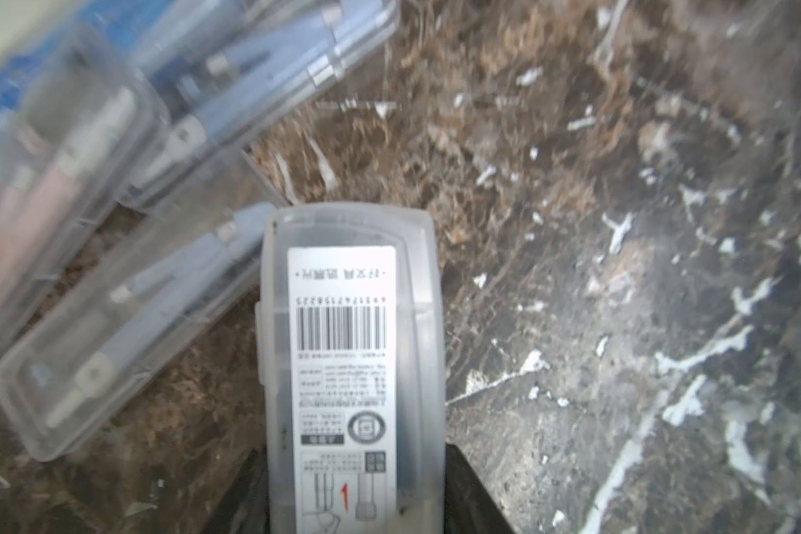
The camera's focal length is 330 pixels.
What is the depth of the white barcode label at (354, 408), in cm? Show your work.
Real size ≈ 2.1 cm
Edges: (293, 410), (395, 408)
Size in the image = sqrt((395 - 293)^2 + (410 - 408)^2) = 102 px
Depth = focal length * real size / size in the image = 330 * 2.1 / 102 = 6.8 cm
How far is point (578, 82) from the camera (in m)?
0.131
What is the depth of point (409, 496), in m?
0.067
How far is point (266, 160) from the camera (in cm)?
14.4
